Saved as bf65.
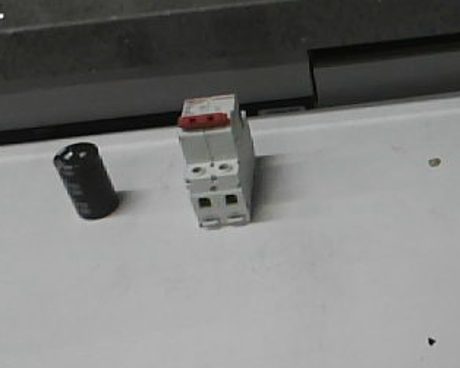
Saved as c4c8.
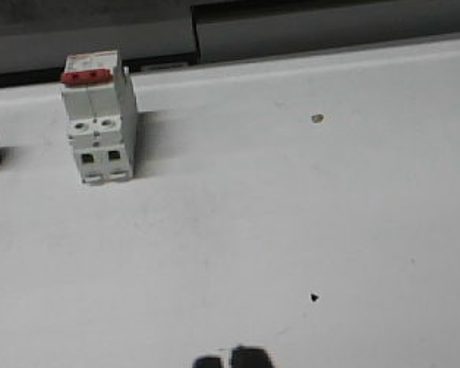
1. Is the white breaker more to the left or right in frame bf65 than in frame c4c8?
right
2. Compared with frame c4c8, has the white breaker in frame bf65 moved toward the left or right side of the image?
right
